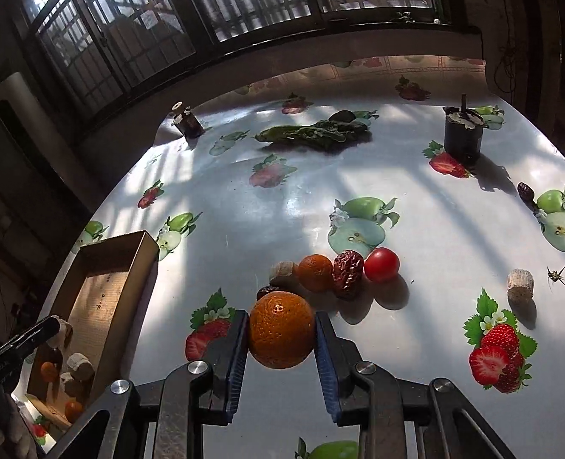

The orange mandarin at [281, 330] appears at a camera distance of 102 mm.
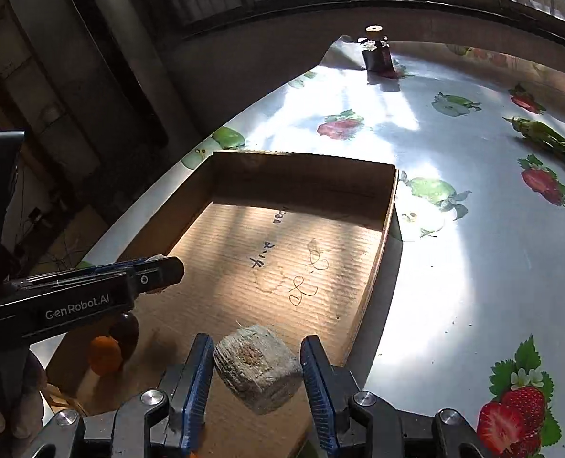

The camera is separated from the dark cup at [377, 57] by 483 mm.
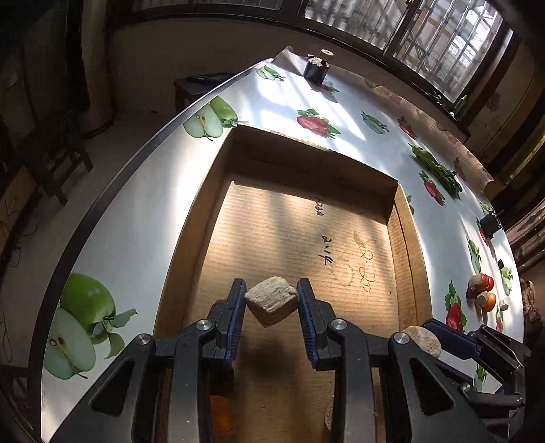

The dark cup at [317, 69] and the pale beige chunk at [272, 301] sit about 542 mm from each other.
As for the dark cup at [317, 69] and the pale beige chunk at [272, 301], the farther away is the dark cup.
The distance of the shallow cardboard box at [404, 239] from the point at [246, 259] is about 173 mm.
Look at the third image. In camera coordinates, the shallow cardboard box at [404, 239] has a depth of 200 mm.
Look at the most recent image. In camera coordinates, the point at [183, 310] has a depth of 125 mm.
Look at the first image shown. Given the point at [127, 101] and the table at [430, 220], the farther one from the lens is the point at [127, 101].
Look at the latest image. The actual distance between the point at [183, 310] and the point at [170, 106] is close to 1672 mm.
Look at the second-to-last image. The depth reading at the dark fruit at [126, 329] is 207 mm.
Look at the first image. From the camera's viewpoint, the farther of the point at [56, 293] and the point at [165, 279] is the point at [56, 293].
